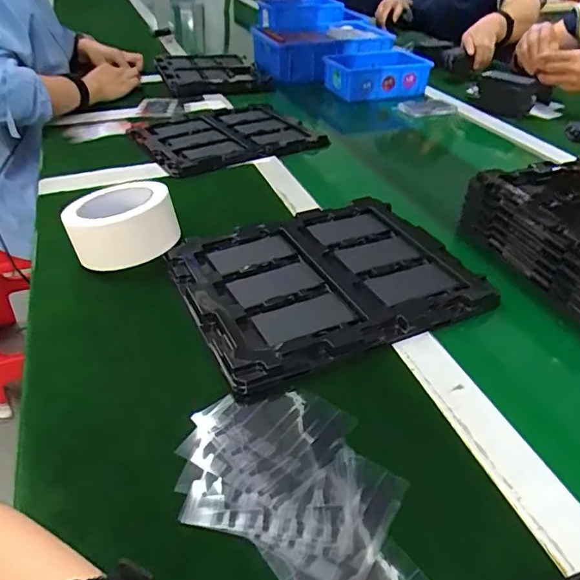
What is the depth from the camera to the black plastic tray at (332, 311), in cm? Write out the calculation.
Edges: (224, 376), (487, 279)
True size across the view: about 28.7 cm
Size in pixels = sqrt((487 - 224)^2 + (376 - 279)^2) = 280 px
Focal length: about 500 px
Depth = focal length * true size / size in pixels = 500 * 28.7 / 280 = 51.2 cm
